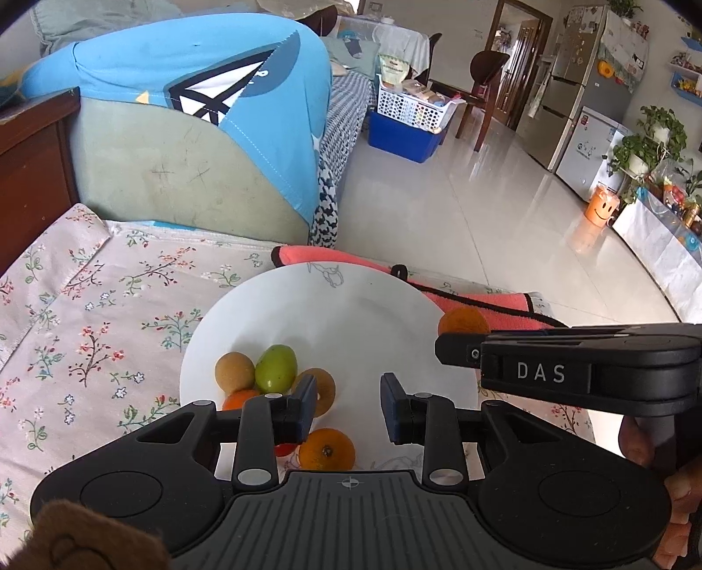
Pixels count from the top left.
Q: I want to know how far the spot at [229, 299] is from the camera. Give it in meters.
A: 0.247 meters from the camera.
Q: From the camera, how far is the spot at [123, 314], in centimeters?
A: About 23.6 centimeters from the camera.
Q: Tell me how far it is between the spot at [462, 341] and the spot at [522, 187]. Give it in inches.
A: The distance is about 82.1 inches.
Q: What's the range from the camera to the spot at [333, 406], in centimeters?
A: About 21.4 centimeters from the camera.
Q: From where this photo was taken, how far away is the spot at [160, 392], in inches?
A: Its depth is about 7.8 inches.
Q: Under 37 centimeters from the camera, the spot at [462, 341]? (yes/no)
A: Yes.
